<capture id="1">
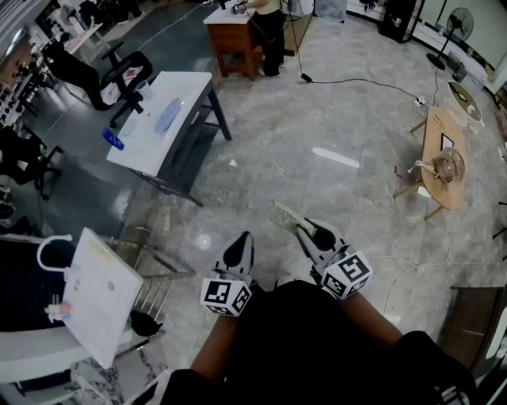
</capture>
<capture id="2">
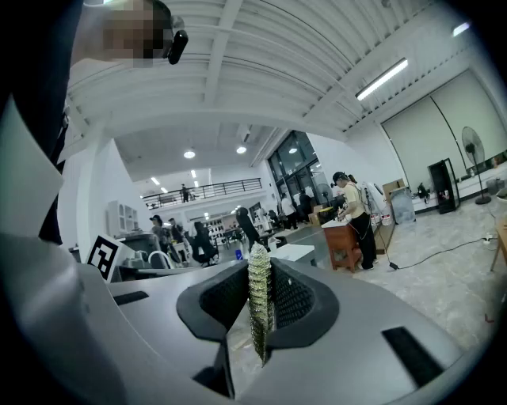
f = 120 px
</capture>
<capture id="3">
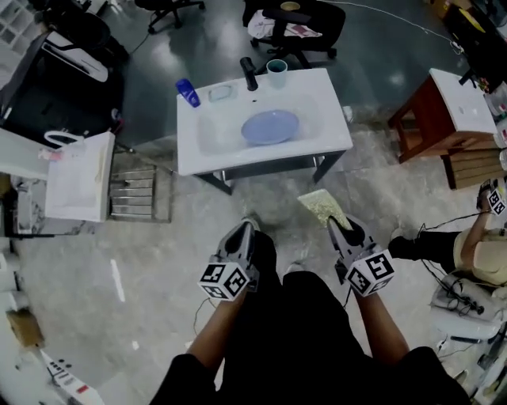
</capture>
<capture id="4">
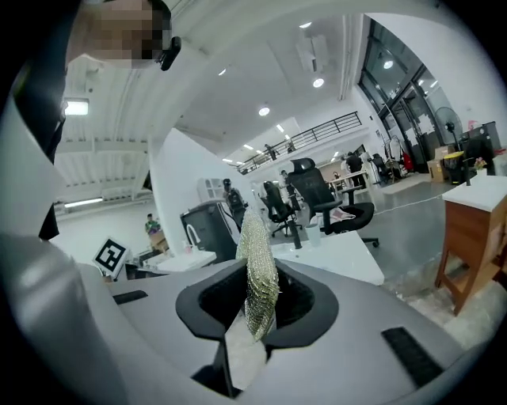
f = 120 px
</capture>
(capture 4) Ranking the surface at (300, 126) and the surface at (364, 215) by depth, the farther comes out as the surface at (300, 126).
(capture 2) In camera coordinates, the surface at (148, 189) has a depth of 4.40 metres.
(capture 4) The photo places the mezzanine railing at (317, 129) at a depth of 4.62 metres.
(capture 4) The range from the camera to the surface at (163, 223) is 1.48 metres.
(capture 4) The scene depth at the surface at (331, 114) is 4.13 metres.
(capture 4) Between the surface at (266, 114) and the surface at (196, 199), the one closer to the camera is the surface at (196, 199).
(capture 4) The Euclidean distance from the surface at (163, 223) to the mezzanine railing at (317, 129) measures 6.22 metres.
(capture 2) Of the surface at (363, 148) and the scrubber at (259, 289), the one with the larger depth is the surface at (363, 148).
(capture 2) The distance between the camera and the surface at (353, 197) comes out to 1.28 metres.
